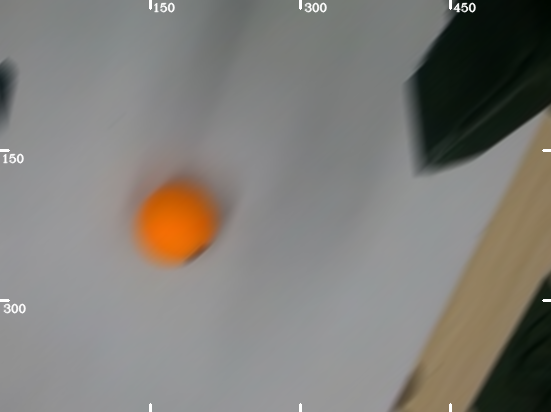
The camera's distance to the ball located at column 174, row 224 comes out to 20 centimetres.
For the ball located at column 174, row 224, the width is 4 centimetres.
